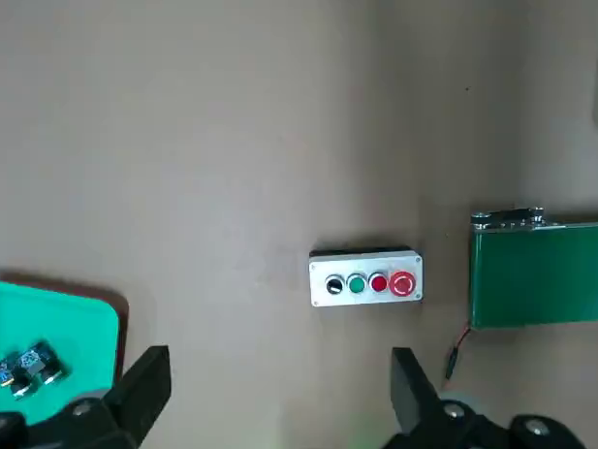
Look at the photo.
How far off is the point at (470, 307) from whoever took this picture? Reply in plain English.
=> I'd estimate 58.7 centimeters.
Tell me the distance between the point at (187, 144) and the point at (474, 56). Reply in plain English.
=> 46.5 centimeters
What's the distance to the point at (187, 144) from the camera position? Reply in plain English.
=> 60.3 centimeters or so.
